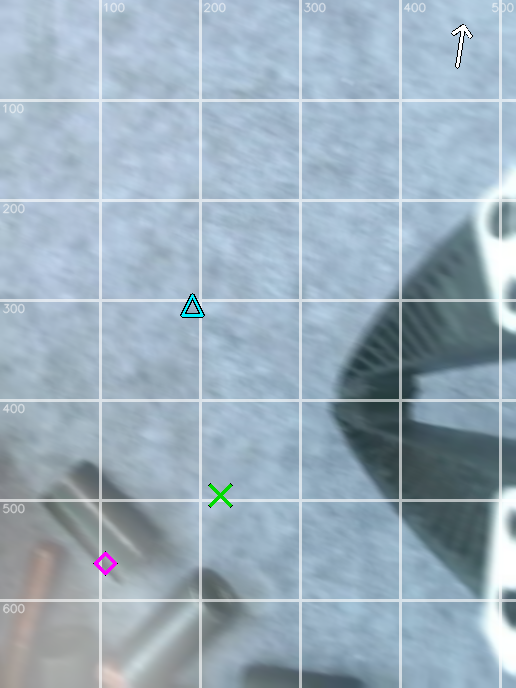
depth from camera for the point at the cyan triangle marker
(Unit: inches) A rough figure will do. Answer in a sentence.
From the viewpoint of this photo, the point at the cyan triangle marker is 6 inches away.
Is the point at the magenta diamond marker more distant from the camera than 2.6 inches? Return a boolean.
true
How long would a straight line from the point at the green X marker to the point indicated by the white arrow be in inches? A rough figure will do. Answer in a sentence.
The distance separating the point at the green X marker and the point indicated by the white arrow is roughly 6 inches.
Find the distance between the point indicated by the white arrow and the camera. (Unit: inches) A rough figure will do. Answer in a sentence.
The z-distance from the camera to the point indicated by the white arrow is 5 inches.
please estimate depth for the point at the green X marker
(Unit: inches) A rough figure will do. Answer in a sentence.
The point at the green X marker sits 6 inches from the camera.
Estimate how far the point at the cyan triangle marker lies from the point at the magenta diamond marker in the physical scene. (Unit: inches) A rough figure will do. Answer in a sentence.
The 3D distance between the point at the magenta diamond marker and the point at the cyan triangle marker comes to 3 inches.
